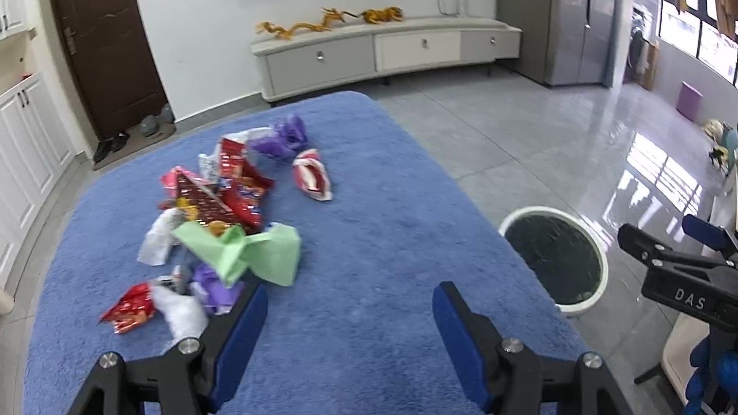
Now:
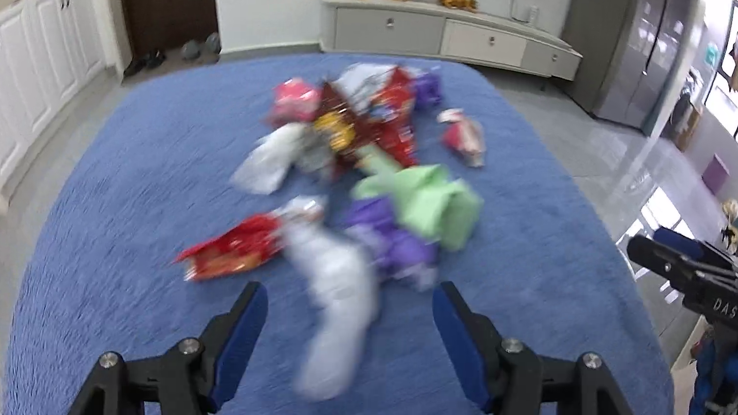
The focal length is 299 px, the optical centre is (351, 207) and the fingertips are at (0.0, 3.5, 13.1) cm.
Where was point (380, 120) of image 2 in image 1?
[224, 189]
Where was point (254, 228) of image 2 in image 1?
[136, 294]
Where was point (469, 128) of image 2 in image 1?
[308, 168]
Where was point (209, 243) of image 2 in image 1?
[113, 307]
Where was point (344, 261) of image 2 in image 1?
[183, 310]
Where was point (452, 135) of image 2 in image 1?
[297, 178]
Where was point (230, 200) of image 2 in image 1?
[141, 273]
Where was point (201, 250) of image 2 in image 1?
[110, 313]
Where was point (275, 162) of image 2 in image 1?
[164, 239]
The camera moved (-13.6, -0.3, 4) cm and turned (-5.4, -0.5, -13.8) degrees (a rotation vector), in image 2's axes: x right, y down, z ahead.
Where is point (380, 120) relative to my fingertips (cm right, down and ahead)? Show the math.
Match in image 1: (224, 189)
Lens distortion: too large to triangulate
Estimated depth ≈ 22.7 cm
Right of the camera ≈ 2.3 cm
Down from the camera ≈ -6.8 cm
Offset = (right, down, depth) - fingertips = (2.3, -6.8, 22.7) - (0.0, 3.5, 13.1) = (2.3, -10.3, 9.6) cm
Would the fingertips close on that exact spot? no
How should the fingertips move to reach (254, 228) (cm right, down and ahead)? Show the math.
Match in image 1: (136, 294)
Lens distortion: too large to triangulate
Estimated depth ≈ 16.8 cm
Right of the camera ≈ -5.7 cm
Down from the camera ≈ 1.3 cm
Offset = (right, down, depth) - fingertips = (-5.7, 1.3, 16.8) - (0.0, 3.5, 13.1) = (-5.7, -2.2, 3.7) cm
Would the fingertips close on that exact spot? no
